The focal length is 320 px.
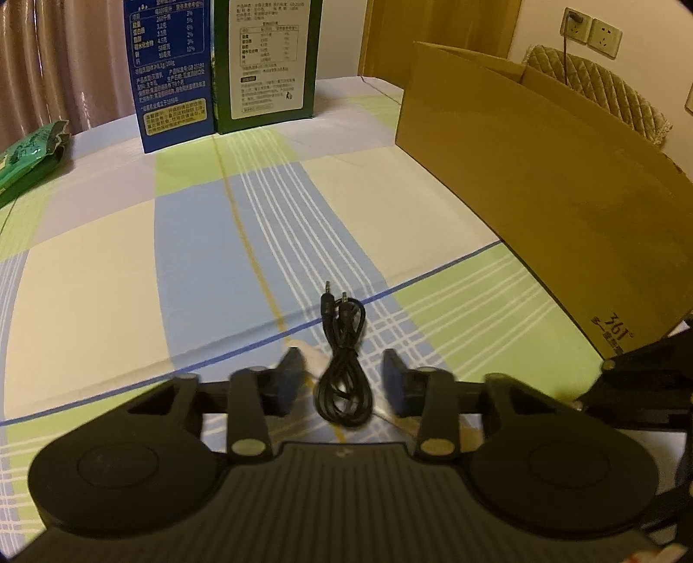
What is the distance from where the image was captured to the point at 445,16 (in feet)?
1.692

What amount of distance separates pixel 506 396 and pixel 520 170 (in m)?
0.203

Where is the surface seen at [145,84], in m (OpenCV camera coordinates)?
(-0.210, -0.204, 0.247)

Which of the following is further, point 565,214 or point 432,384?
point 565,214

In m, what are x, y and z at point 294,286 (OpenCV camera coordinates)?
(-0.032, 0.006, 0.208)

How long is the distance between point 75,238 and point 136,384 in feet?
0.542

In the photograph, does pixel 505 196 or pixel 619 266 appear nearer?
pixel 619 266

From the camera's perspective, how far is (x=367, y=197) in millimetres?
279

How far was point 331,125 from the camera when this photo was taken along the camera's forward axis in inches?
14.80

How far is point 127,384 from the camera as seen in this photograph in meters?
0.148

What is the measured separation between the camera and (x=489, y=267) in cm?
23.9

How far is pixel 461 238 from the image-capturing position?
25.7cm

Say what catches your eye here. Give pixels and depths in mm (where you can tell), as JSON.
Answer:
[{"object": "white spoon", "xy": [314, 362], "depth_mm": 175}, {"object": "open cardboard box", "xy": [563, 208], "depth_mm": 191}, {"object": "coiled black audio cable", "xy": [344, 373]}, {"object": "blue carton", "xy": [173, 74], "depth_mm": 259}, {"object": "green packet", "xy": [30, 156]}, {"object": "green carton", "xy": [271, 61], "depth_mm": 301}]

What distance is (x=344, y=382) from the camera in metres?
0.160

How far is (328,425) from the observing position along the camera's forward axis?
5.97 inches

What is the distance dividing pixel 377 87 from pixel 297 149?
30.7 cm

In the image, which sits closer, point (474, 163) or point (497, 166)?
point (497, 166)

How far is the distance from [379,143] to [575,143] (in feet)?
0.761
